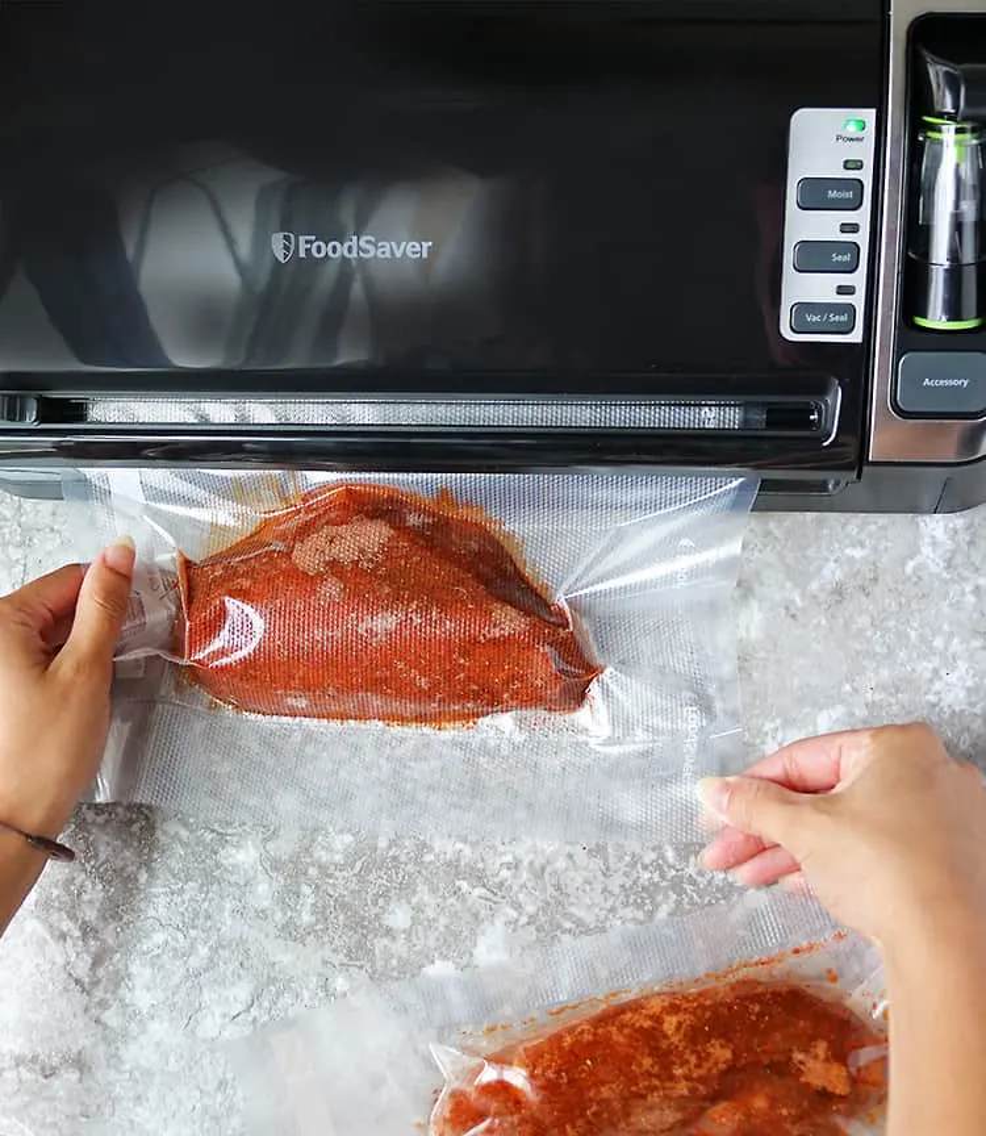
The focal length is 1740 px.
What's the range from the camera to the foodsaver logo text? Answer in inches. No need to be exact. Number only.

28

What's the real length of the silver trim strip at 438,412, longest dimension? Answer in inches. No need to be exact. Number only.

11

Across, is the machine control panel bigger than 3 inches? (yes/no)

No

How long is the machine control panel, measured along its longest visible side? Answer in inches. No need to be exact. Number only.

4

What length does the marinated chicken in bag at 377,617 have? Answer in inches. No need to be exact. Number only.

7

